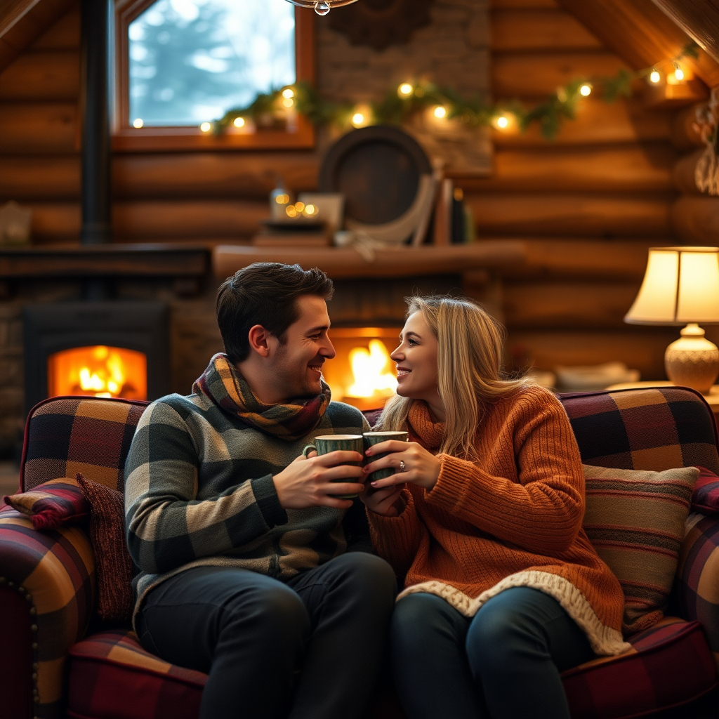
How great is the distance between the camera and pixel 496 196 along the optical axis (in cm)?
478

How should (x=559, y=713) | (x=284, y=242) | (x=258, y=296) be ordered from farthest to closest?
(x=284, y=242)
(x=258, y=296)
(x=559, y=713)

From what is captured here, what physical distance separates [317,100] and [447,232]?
40.3 inches

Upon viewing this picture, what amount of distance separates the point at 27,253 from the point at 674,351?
3177 millimetres

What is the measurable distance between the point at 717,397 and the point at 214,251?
2.48 metres

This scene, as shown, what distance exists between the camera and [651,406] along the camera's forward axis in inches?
86.2

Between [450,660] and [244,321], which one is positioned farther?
[244,321]

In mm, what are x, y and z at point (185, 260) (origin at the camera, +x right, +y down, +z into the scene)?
(-905, -515, 4395)

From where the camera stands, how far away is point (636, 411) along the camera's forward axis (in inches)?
85.8

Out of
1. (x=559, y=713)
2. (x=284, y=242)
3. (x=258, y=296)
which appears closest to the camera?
(x=559, y=713)

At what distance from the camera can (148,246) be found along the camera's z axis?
443cm

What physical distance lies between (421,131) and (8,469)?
2.81 metres

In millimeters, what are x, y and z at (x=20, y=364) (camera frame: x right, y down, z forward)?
(-1818, 24, 4539)

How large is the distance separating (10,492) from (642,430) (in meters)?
3.14

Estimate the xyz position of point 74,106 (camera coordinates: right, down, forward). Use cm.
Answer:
(-158, -140, 469)

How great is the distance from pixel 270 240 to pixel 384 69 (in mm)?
1199

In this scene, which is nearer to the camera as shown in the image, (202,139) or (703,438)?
(703,438)

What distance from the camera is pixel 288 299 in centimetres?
189

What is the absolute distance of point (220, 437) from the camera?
5.99 feet

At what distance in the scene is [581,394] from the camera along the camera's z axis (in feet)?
7.39

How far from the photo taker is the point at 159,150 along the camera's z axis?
4.70m

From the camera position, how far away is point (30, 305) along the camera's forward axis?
14.6 ft
